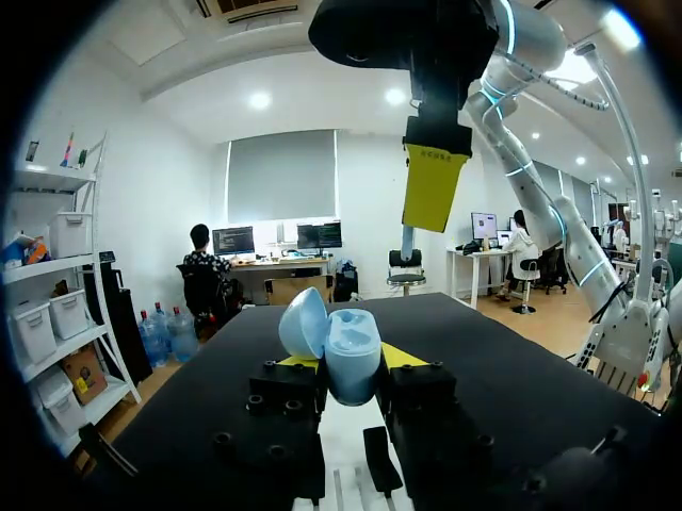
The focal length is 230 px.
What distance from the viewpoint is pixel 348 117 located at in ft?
8.070

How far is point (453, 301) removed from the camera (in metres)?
0.638

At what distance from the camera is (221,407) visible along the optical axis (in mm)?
219

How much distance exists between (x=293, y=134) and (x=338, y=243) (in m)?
1.688

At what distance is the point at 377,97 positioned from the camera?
2.011m

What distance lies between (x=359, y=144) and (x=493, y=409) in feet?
10.384

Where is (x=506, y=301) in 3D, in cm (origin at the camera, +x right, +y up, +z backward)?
(207.4, -56.0, -245.5)

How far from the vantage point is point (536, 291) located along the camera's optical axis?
262.2cm

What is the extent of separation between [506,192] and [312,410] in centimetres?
395.7

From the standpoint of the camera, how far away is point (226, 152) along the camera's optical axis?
104.90 inches

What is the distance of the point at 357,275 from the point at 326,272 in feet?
1.600

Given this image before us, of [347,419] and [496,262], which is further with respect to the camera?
[496,262]

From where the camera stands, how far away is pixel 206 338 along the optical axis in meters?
1.849

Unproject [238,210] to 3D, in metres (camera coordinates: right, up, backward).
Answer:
(-1.555, 0.683, -2.747)

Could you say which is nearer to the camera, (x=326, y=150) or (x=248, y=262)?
(x=248, y=262)

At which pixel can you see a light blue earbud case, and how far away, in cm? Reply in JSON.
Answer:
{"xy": [352, 347], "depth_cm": 9.2}

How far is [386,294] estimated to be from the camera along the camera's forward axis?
295.4 cm

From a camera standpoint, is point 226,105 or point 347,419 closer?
point 347,419
